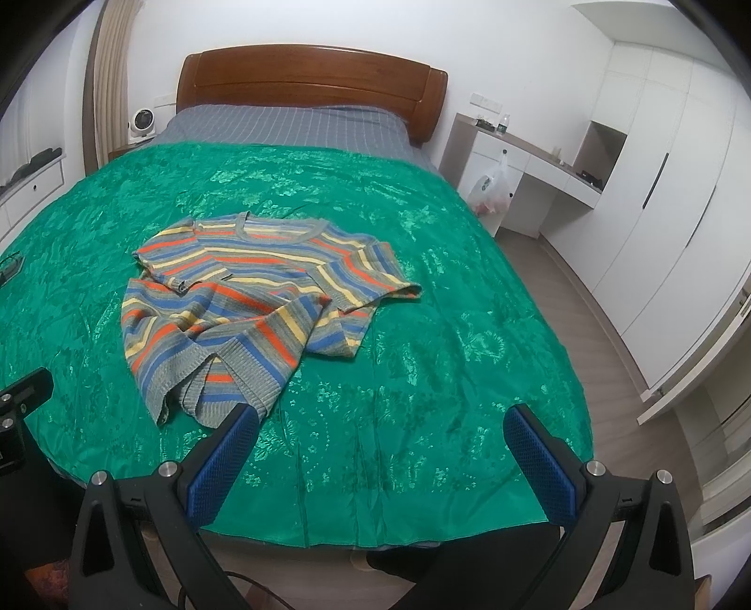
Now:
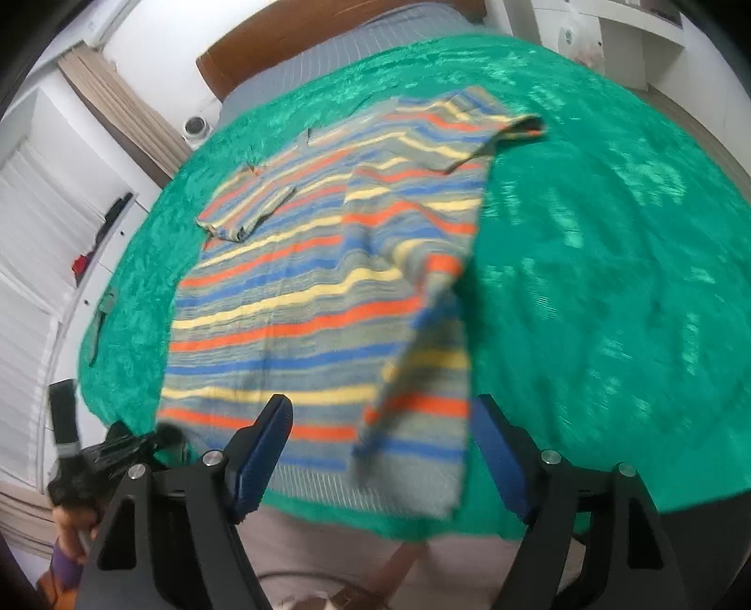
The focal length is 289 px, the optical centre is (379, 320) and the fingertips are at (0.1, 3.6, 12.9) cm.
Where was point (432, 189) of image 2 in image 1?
[332, 324]
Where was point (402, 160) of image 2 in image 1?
[317, 290]
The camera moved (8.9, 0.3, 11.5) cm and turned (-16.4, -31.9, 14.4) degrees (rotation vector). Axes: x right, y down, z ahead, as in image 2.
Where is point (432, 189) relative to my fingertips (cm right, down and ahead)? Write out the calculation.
Same point in image 1: (332, 324)
Lens distortion: too large to triangulate
Depth by eye ≈ 24.1 cm
Right of the camera ≈ 4.8 cm
Down from the camera ≈ -12.0 cm
Offset = (right, down, depth) - fingertips = (4.8, -12.0, 24.1) - (0.1, 3.6, 12.9) = (4.7, -15.6, 11.2) cm
Between the fingers? no
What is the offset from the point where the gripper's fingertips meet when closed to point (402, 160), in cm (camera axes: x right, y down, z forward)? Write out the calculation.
Same point in image 1: (317, 290)
Lens distortion: too large to triangulate
Depth by eye ≈ 27.8 cm
Right of the camera ≈ 2.5 cm
Down from the camera ≈ -17.4 cm
Offset = (right, down, depth) - fingertips = (2.5, -17.4, 27.8) - (0.1, 3.6, 12.9) = (2.4, -21.0, 14.9) cm
Between the fingers? no
